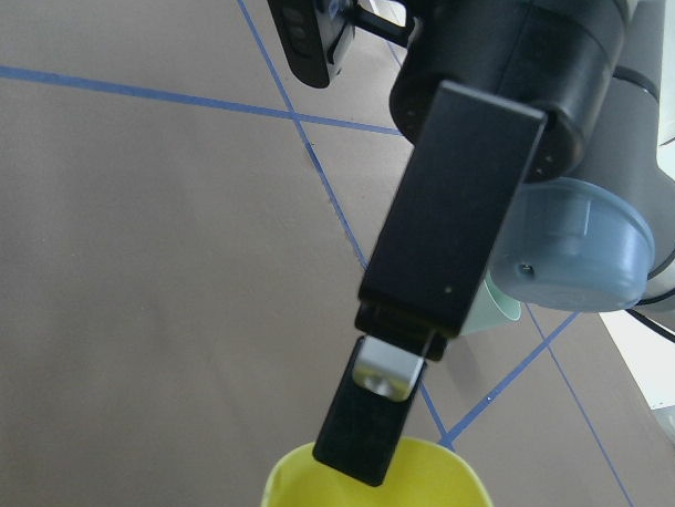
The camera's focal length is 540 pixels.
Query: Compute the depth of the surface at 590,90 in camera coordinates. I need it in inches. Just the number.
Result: 6.8
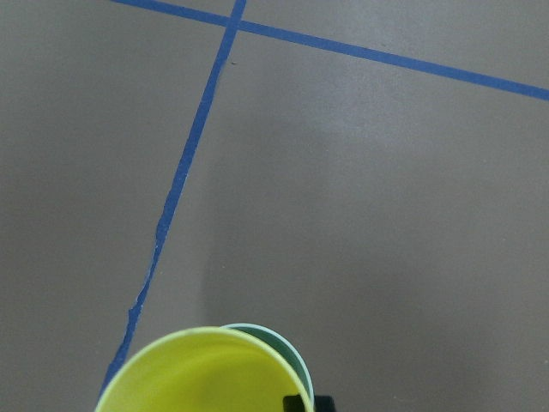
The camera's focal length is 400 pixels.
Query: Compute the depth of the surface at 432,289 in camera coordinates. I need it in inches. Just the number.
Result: 12.0
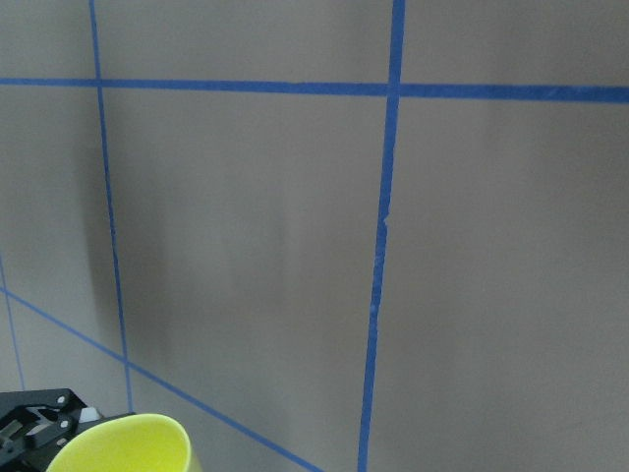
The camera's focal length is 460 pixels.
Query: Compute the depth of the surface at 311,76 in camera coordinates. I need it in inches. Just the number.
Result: 15.2
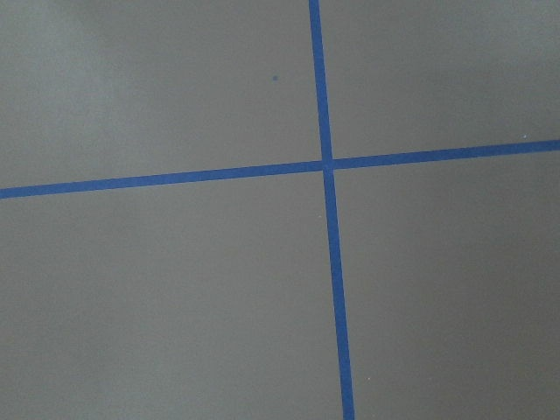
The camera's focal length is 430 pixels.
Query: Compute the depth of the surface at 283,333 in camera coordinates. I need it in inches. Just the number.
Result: 14.7
